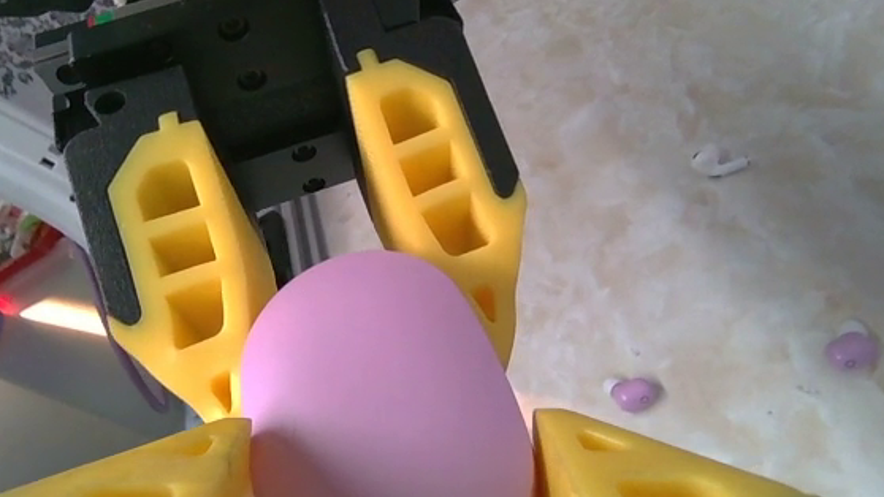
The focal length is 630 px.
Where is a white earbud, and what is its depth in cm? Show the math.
Location: (718, 159)
Opposite edges: (694, 154), (738, 171)
Size in pixels = √((738 − 694)² + (171 − 154)²) = 47 px
Real size ≈ 2.9 cm
Depth = focal length × real size ÷ size in pixels = 630 × 2.9 ÷ 47 = 38.9 cm
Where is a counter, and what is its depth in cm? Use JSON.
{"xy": [710, 13], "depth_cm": 48.1}
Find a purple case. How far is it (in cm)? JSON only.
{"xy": [377, 361], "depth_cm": 9.3}
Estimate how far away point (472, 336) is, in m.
0.10
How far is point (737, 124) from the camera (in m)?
0.41
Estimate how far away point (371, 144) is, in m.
0.12
